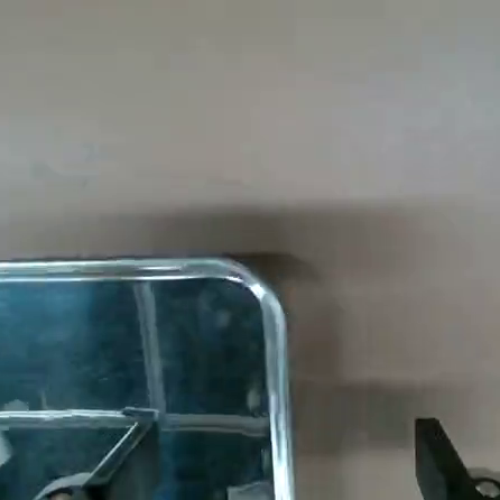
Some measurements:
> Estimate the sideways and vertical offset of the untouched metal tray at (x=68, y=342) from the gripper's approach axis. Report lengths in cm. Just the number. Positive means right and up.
[-8.9, 2.5]
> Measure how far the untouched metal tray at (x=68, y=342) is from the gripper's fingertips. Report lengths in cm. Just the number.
9.4
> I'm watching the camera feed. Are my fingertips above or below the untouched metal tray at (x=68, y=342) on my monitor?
below
